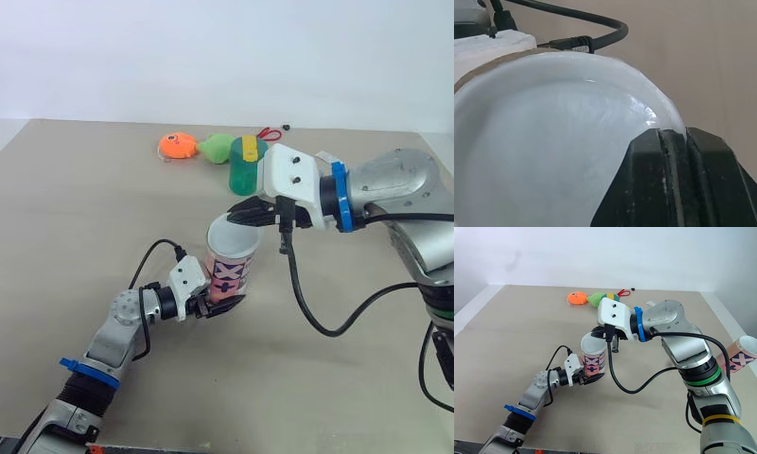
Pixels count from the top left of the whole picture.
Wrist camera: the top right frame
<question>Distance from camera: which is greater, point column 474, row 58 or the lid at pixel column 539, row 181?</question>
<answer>Point column 474, row 58 lies farther out.</answer>
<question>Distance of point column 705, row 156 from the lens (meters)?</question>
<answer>Estimated at 0.071 m.</answer>
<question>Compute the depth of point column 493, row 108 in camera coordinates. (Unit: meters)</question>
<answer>Its depth is about 0.102 m.</answer>
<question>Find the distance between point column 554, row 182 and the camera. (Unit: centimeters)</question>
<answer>Estimated at 10.4 cm.</answer>
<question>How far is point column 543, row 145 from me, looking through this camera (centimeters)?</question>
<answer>Its depth is about 10.5 cm.</answer>
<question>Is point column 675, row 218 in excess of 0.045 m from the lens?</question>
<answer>Yes</answer>
